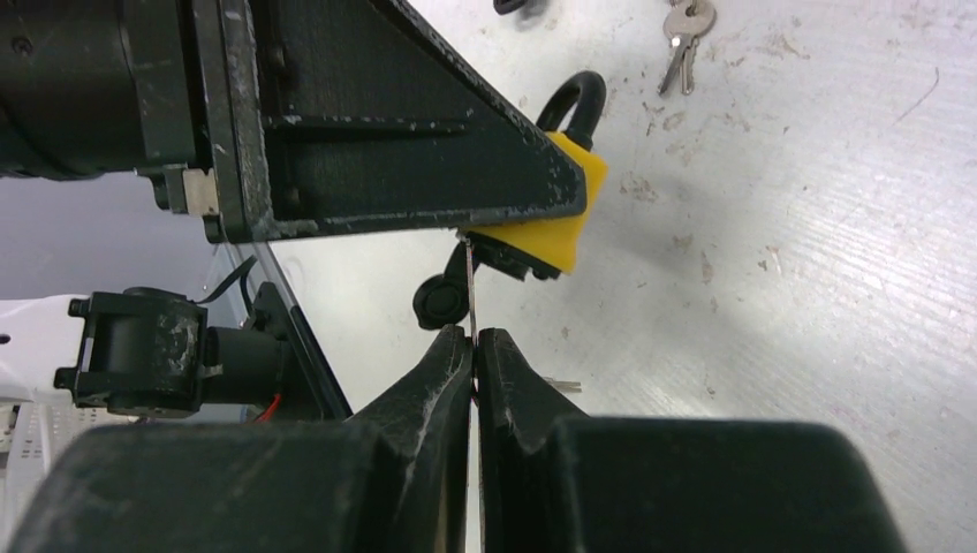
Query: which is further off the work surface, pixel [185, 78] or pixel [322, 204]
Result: Pixel [185, 78]
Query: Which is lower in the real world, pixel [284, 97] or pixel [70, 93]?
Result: Pixel [284, 97]
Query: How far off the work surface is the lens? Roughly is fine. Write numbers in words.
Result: One hundred ninety-five millimetres
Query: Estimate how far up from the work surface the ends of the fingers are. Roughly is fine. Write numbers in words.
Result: Ninety-two millimetres
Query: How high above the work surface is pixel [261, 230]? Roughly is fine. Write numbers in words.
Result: One hundred sixty millimetres
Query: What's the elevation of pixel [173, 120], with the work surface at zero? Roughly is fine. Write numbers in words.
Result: One hundred seventy-seven millimetres
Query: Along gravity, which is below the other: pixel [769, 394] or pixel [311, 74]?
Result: Pixel [769, 394]
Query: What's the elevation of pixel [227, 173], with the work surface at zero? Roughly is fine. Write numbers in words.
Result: One hundred sixty-eight millimetres
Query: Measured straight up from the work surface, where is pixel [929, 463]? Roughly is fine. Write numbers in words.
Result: Zero millimetres
